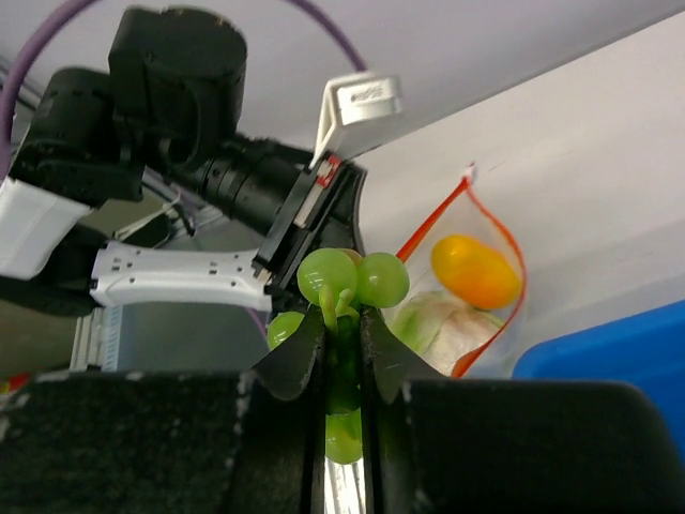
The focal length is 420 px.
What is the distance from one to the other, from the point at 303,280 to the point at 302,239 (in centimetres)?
15.3

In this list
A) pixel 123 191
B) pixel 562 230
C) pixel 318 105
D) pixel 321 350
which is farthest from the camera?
pixel 318 105

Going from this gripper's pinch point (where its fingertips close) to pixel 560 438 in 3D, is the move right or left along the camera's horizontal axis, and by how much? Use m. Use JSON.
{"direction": "right", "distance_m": 0.017}

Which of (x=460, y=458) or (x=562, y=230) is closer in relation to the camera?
(x=460, y=458)

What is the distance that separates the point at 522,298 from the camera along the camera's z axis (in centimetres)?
49.4

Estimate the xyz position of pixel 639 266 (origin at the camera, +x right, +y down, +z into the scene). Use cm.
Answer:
(32.1, 2.0, 47.4)

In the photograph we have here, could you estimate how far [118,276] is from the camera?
450mm

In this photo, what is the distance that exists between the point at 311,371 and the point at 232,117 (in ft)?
0.723

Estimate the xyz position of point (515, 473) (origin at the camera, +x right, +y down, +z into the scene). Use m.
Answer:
(0.012, 0.016, 0.031)

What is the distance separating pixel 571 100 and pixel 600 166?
12.0 cm

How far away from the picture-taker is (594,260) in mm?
496

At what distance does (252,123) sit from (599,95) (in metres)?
0.510

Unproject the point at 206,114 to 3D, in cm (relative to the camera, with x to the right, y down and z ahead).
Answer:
(-8.6, -7.8, 24.4)

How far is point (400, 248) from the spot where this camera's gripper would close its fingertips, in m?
0.413

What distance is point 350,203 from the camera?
29.2 cm

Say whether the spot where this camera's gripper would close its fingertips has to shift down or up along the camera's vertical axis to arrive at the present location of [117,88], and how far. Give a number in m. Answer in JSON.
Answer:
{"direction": "up", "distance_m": 0.109}

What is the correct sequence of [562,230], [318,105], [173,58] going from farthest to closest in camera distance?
[318,105] → [562,230] → [173,58]

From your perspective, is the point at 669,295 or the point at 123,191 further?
the point at 669,295

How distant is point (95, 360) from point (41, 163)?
0.558 m

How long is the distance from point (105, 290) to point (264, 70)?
0.365 m

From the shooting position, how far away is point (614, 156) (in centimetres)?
53.7

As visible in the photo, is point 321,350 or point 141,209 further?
point 141,209

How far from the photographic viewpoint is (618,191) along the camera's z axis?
518 mm

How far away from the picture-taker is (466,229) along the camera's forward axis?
580 millimetres

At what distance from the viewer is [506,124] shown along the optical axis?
2.045 ft

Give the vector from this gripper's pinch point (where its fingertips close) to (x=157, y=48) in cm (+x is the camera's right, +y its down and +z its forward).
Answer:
(-10.5, -12.5, 7.7)

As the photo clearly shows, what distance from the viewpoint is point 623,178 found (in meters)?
0.522
